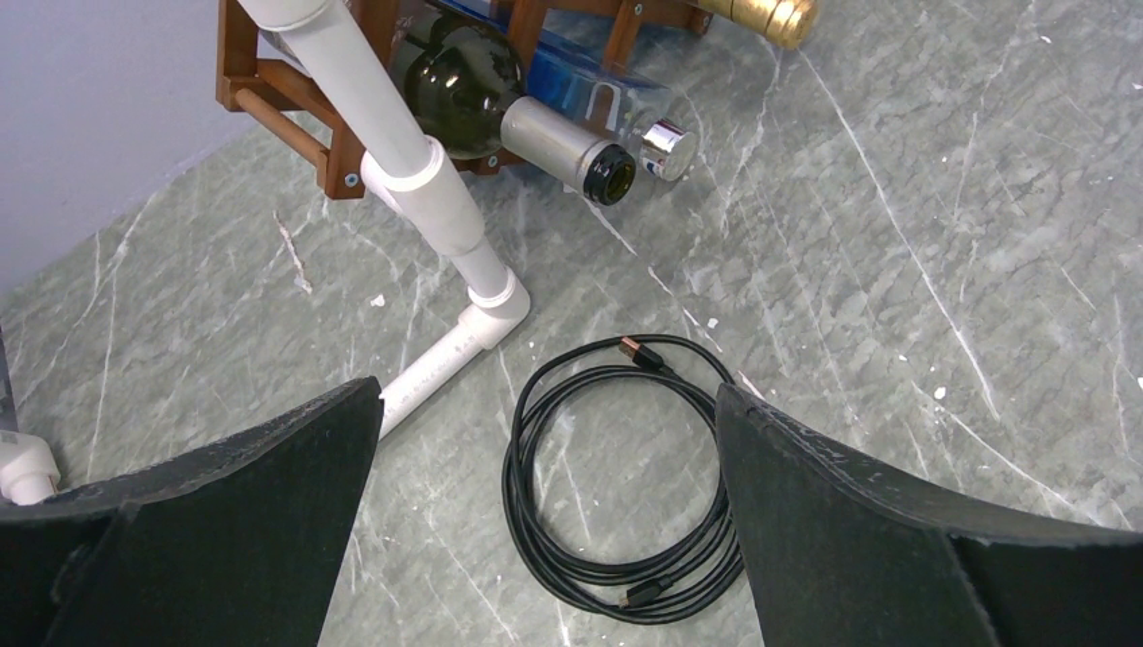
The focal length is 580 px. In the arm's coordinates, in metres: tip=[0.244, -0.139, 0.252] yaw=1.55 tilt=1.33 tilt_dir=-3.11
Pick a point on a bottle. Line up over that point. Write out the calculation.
Bottle: pixel (458, 68)
Spot straight below the gripper: (640, 516)
Error right in the image: about -0.068 m
Error up in the image: about 0.203 m
Image right, in the arm's axes = (cos(yaw), sin(yaw)) = (cos(1.55), sin(1.55)) = (0.021, 1.000)
Image up, in the arm's axes = (-sin(yaw), cos(yaw)) = (-1.000, 0.021)
Move = error right * image right + error up * image up = -0.068 * (0.021, 1.000) + 0.203 * (-1.000, 0.021) = (-0.204, -0.064) m
Goal = tip + move = (0.244, -0.139) + (-0.204, -0.064) = (0.040, -0.203) m
Distance to move = sqrt((-0.204)^2 + (-0.064)^2) = 0.214 m
Lined up before the move (within 0.02 m)? 0.214 >= 0.02, so no
